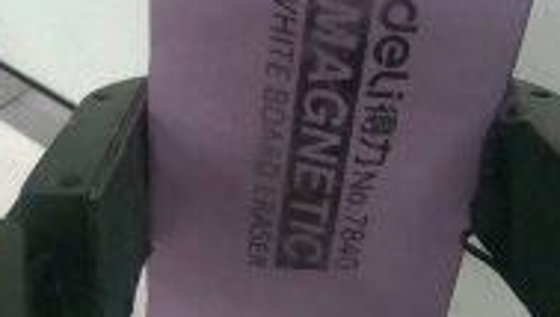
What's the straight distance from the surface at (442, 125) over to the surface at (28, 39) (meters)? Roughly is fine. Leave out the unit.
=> 0.19
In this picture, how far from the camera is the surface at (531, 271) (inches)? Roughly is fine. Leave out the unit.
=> 3
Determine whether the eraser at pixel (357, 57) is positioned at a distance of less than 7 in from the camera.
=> yes
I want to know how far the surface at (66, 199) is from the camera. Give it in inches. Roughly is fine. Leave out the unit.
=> 3
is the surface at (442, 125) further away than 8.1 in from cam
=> no
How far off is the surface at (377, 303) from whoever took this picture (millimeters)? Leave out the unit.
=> 101
